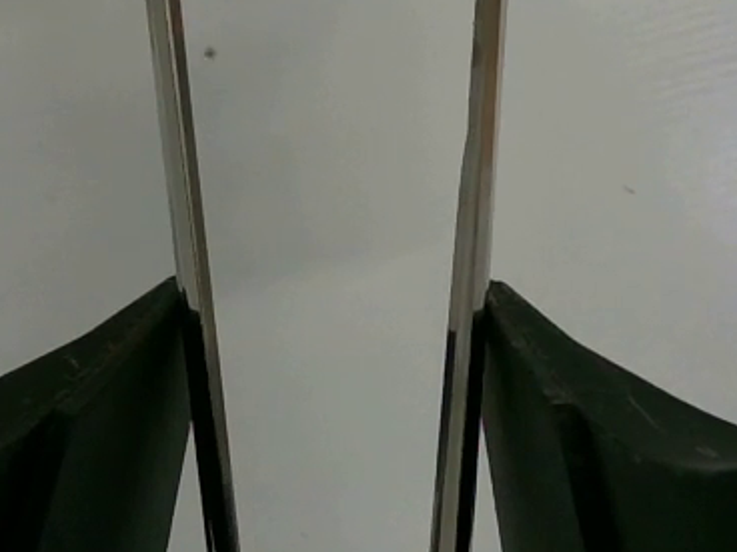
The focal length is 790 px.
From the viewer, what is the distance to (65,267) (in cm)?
35.2

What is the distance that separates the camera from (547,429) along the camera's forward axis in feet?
0.303

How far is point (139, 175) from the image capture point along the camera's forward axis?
326 millimetres

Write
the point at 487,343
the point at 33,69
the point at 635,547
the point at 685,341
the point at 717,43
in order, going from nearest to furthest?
1. the point at 635,547
2. the point at 487,343
3. the point at 717,43
4. the point at 33,69
5. the point at 685,341

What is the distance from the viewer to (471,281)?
1.080 feet

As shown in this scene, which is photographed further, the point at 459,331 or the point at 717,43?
the point at 459,331

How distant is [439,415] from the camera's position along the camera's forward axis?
1.190 feet

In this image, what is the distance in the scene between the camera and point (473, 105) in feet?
0.965

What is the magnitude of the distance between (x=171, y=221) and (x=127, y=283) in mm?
39

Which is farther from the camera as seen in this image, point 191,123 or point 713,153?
point 191,123

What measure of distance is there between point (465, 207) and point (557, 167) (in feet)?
0.130

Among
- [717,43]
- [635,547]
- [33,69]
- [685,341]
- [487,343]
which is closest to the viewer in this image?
[635,547]

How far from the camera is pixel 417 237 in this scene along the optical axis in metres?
0.323

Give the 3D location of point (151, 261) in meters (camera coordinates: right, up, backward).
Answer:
(-0.095, 0.007, -0.345)

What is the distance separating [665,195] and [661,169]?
0.011 metres

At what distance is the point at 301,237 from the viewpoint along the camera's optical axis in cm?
33.0

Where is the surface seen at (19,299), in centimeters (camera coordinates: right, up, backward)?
(-16.1, -1.0, -36.3)

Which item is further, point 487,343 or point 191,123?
point 191,123

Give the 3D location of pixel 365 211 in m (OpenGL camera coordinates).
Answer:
(-0.001, 0.027, -0.321)

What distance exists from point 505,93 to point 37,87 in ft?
0.617

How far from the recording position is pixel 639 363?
1.107 ft

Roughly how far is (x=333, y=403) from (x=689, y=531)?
31.9 centimetres

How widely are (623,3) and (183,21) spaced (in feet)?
0.536
